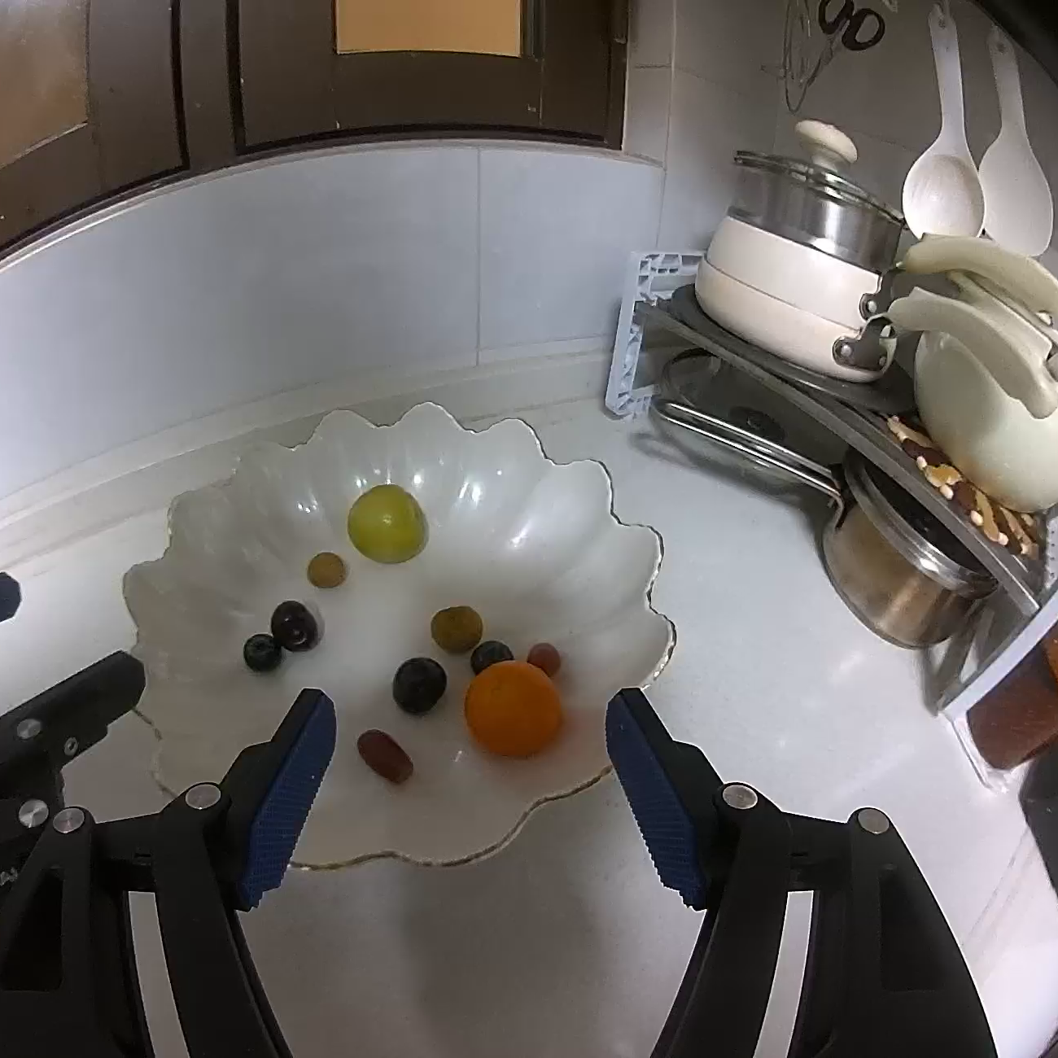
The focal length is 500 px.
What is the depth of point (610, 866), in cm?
19.9
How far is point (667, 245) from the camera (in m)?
0.39
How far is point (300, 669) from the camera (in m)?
0.26
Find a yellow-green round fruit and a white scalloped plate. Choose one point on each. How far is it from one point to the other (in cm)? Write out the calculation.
Yellow-green round fruit: at (388, 523), depth ~ 28.5 cm
White scalloped plate: at (528, 545), depth ~ 30.9 cm
Difference in the image plane ~ 8.4 cm
Depth difference = 30.9 - 28.5 = 2.4 cm
Straight-line distance = sqrt(difference in the image plane**2 + depth difference**2) = sqrt(8.4**2 + 2.4**2) = 8.7 cm
